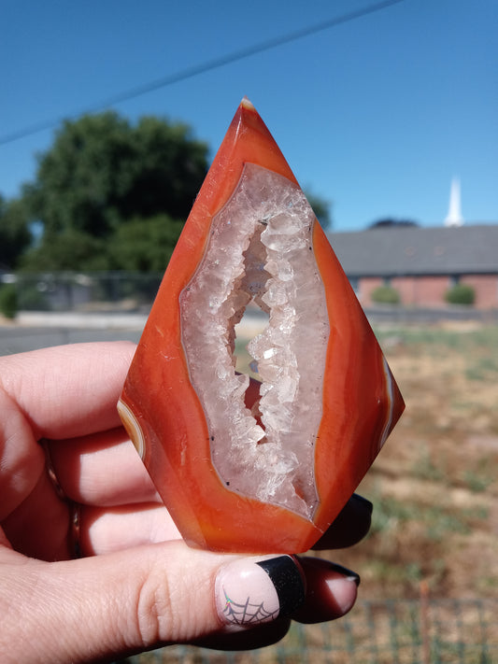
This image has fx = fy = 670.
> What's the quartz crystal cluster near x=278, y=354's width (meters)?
0.03 meters or so.
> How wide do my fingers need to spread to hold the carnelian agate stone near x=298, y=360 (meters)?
About 0.05 meters across.
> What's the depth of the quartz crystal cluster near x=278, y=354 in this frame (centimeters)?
I'd say 14 centimeters.
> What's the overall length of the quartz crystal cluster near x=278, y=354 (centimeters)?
7 centimeters, roughly.
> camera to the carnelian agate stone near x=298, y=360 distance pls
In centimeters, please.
14 centimeters.
